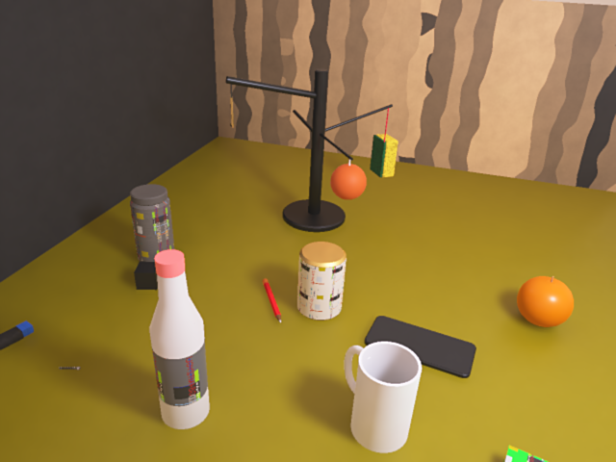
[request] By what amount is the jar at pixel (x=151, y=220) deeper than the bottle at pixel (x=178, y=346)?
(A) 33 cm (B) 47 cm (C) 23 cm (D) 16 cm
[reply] (A) 33 cm
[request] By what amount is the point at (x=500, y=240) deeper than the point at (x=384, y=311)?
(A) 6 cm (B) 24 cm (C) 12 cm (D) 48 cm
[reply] (B) 24 cm
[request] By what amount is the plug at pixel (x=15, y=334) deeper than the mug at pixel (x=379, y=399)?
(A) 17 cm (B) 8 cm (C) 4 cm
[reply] (A) 17 cm
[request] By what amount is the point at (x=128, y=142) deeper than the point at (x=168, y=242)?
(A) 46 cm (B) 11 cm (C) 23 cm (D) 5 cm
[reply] (C) 23 cm
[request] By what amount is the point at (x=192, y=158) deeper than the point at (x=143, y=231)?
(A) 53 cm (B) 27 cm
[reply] (A) 53 cm
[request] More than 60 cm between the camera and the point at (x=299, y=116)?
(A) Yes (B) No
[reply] (A) Yes
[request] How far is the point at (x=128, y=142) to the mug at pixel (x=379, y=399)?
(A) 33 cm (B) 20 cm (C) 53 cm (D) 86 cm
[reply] (D) 86 cm
